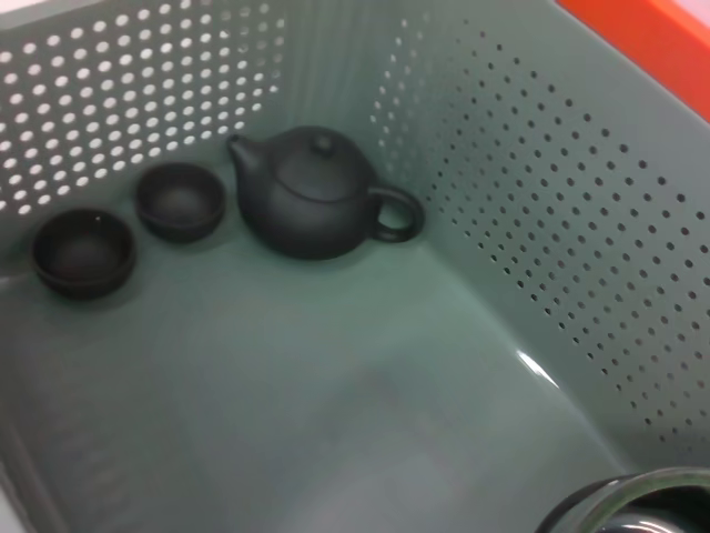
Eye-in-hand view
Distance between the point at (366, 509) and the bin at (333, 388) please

That's roughly 62 millimeters.

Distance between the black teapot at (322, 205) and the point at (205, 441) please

That's roughly 131 millimeters.

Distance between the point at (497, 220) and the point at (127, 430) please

That's roughly 209 millimeters.

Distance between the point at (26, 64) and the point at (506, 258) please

That's roughly 240 millimeters.

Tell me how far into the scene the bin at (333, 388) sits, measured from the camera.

About 345 millimeters.

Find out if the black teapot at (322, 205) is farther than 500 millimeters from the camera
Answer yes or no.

no

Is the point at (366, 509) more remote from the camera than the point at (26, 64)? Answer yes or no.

yes

